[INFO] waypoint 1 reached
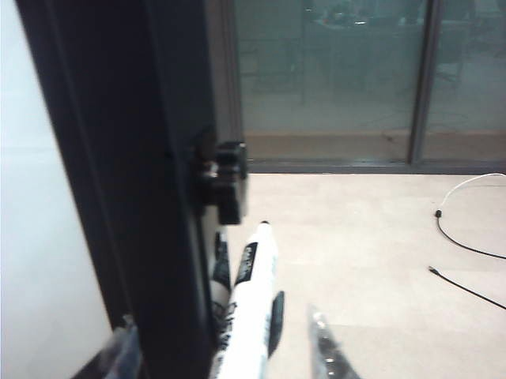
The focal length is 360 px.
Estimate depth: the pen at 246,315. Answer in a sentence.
The pen at 246,315 appears at a camera distance of 4.4 inches.
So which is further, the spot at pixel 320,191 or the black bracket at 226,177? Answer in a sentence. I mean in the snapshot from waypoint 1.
Of the spot at pixel 320,191 and the black bracket at 226,177, the camera is farther from the spot at pixel 320,191.
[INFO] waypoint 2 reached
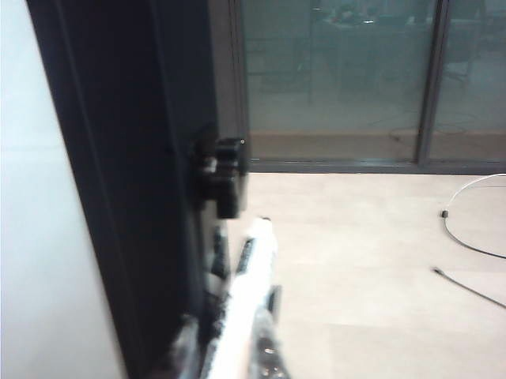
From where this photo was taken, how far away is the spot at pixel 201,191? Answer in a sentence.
The estimated depth of the spot at pixel 201,191 from the camera is 3.7 inches.
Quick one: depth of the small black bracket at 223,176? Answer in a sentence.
The range from the camera to the small black bracket at 223,176 is 3.7 inches.
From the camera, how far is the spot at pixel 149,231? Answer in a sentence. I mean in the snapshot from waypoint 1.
From where the picture was taken, the spot at pixel 149,231 is about 3.3 inches away.
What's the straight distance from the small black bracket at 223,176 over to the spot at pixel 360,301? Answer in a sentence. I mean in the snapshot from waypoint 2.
Going straight from the small black bracket at 223,176 to the spot at pixel 360,301 covers 51.3 inches.
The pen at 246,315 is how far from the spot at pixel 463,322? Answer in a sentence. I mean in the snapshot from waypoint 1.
A string stretched from the spot at pixel 463,322 to the pen at 246,315 would measure 52.0 inches.
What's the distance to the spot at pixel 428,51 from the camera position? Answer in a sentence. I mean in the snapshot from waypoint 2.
Along the camera's viewing axis, the spot at pixel 428,51 is 75.8 inches out.
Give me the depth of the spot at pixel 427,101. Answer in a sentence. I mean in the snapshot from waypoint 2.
The range from the camera to the spot at pixel 427,101 is 79.5 inches.
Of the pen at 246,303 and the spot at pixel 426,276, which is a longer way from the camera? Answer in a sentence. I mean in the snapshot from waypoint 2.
Of the pen at 246,303 and the spot at pixel 426,276, the more remote from the camera is the spot at pixel 426,276.
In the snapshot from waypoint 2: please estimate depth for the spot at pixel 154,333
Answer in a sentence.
Seen from the camera, the spot at pixel 154,333 lies at a depth of 4.3 inches.
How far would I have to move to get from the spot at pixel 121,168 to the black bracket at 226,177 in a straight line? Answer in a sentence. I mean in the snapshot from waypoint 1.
Taking depth into account, the spot at pixel 121,168 and the black bracket at 226,177 are 0.9 inches apart.
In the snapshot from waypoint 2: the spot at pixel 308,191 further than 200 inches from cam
no
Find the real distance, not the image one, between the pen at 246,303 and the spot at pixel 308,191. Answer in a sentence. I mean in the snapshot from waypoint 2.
The spot at pixel 308,191 lies at a distance from the pen at 246,303 of about 77.1 inches.
